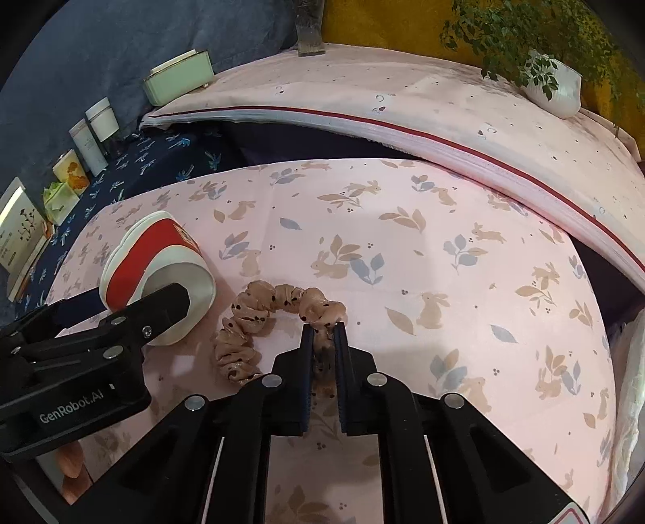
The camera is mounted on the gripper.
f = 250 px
1. Guess how far the spot at x=469, y=246 is from the lens. Answer in mm. Number only.
154
2. The spot at x=259, y=162 or the spot at x=440, y=255: which one is farther away from the camera?
spot at x=259, y=162
3. How far away does the spot at x=406, y=320 sit from the point where this was shot in mm? Number only.
131
4. Less than 130 millimeters from the camera: is that where the spot at x=288, y=220 is? True or false?
false
5. Has the spot at x=446, y=290 got more than 300 millimeters of space between it and the camera? True or false?
false
6. Let me know the depth of the spot at x=396, y=348. Answer in mm. Number only.
123
7. What distance separates the spot at x=288, y=220 from the spot at x=469, y=246 in mm? Number only.
134
